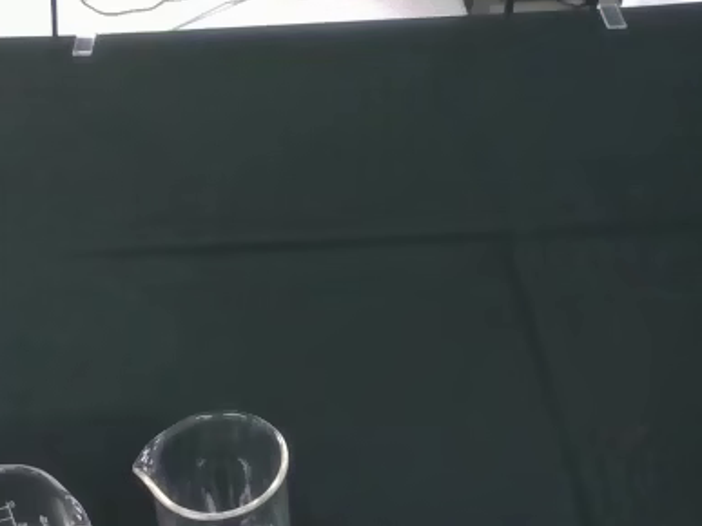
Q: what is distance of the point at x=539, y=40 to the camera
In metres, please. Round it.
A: about 1.03 metres
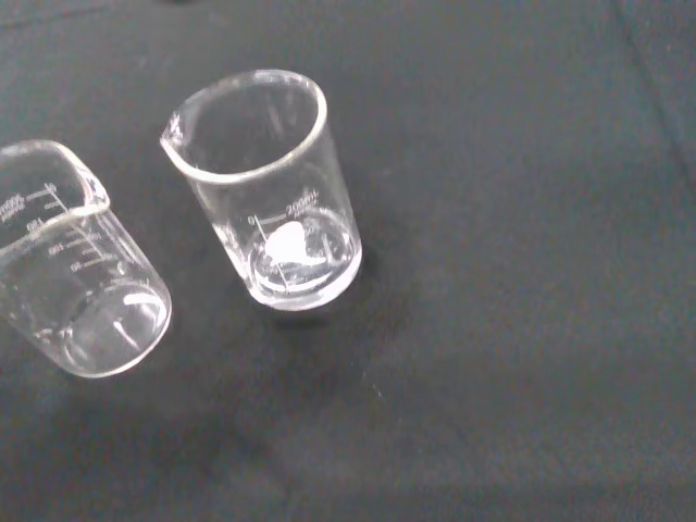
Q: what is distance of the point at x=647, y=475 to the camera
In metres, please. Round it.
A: about 0.25 metres
